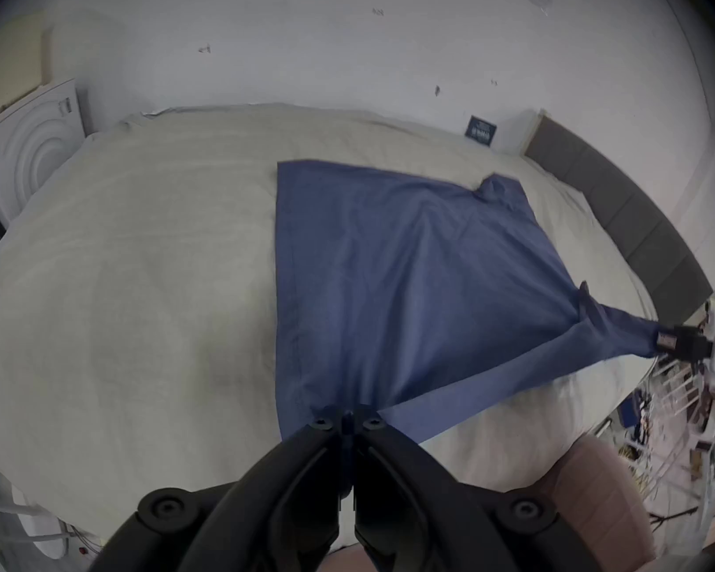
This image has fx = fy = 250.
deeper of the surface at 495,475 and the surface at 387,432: the surface at 495,475
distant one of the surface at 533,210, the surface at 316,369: the surface at 533,210
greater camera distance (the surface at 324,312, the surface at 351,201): the surface at 351,201
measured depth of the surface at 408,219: 0.375 m
